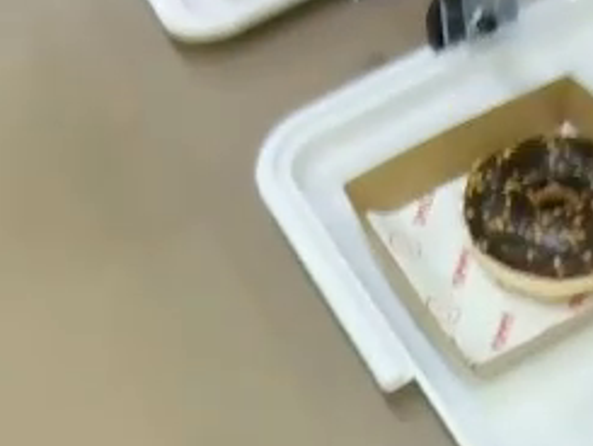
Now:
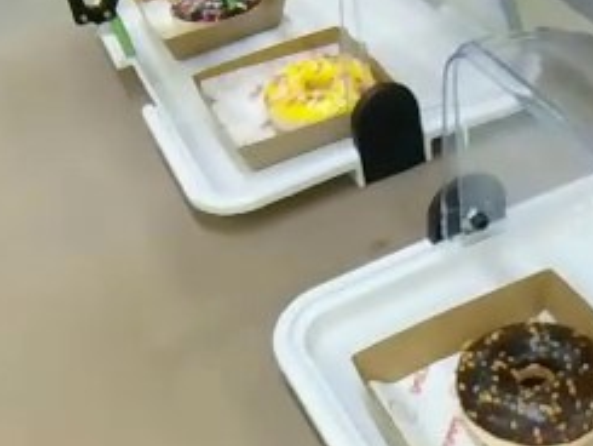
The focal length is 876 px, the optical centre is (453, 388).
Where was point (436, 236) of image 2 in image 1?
[438, 42]
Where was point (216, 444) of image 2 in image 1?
[198, 295]
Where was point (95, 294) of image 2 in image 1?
[68, 142]
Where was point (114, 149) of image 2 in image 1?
out of view
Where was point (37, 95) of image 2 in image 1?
out of view
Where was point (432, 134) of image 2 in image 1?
out of view
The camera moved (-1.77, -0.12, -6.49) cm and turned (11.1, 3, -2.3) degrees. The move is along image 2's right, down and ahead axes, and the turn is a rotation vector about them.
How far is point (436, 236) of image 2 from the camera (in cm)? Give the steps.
In image 1: (438, 42)
Lens distortion: too large to triangulate
Depth by eye ≈ 56.2 cm
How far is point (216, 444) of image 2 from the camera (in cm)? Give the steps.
In image 1: (198, 295)
Lens distortion: too large to triangulate
Depth by eye ≈ 51.5 cm
